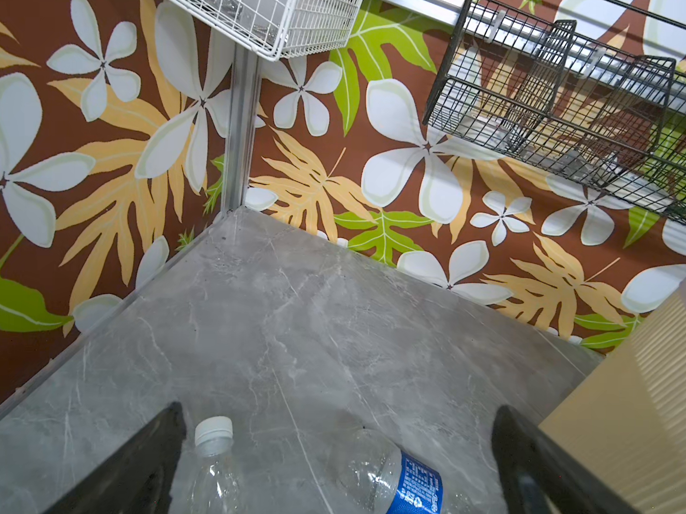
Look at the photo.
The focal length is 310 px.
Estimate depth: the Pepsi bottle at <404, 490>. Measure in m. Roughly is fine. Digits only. 0.28
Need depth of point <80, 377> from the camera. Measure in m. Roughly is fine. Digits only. 0.32
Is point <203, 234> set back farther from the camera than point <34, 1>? yes
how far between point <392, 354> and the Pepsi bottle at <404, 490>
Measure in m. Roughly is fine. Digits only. 0.19
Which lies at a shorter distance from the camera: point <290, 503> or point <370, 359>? point <290, 503>
